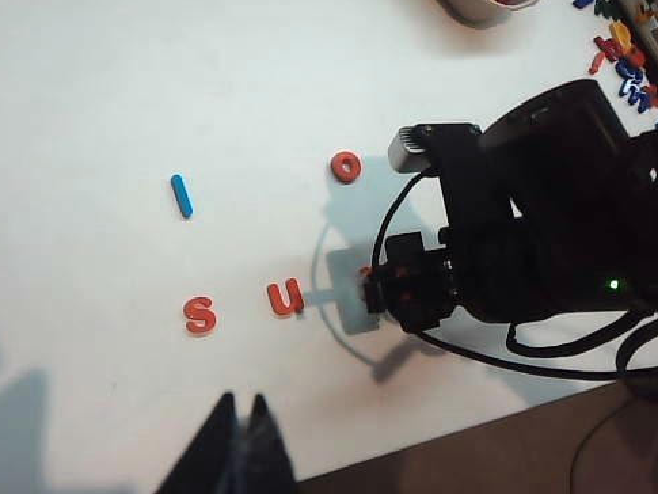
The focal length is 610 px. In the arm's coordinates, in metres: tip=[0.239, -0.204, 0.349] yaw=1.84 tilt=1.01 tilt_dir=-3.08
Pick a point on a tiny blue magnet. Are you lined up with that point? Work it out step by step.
Tiny blue magnet: at (177, 182)
Going straight down, the gripper lands at: (108, 462)
Gap right in the image ≈ 0.017 m
Gap up in the image ≈ 0.180 m
Image right, in the arm's axes = (cos(yaw), sin(yaw)) = (cos(1.84), sin(1.84)) = (-0.266, 0.964)
Image up, in the arm's axes = (-sin(yaw), cos(yaw)) = (-0.964, -0.266)
Move = gap right · image right + gap up · image up = 0.017 · (-0.266, 0.964) + 0.180 · (-0.964, -0.266) = (-0.178, -0.031) m
New position = tip + move = (0.239, -0.204) + (-0.178, -0.031) = (0.061, -0.235) m
Distance to move = √((-0.178)² + (-0.031)²) = 0.181 m
Lined up (within 0.02 m)? 0.181 ≥ 0.02, so no
